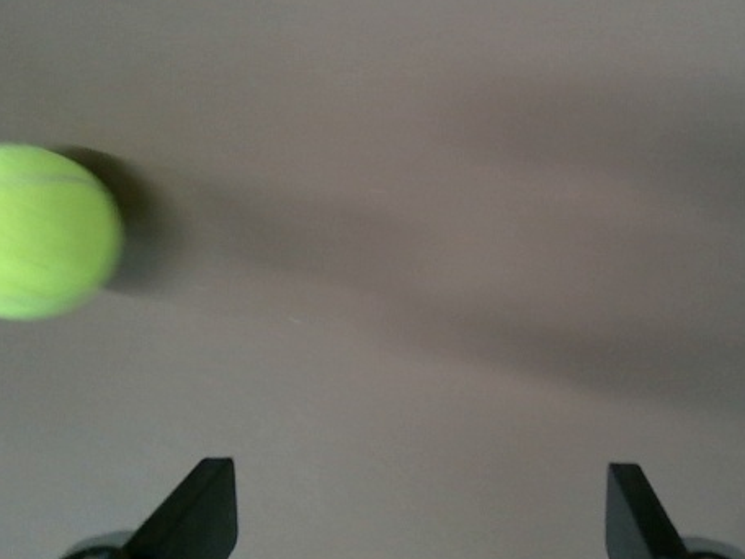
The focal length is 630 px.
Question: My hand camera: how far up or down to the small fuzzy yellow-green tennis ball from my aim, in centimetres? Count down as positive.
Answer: -6

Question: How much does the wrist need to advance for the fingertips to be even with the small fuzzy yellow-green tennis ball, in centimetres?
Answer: 7

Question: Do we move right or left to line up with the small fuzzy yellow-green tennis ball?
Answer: left

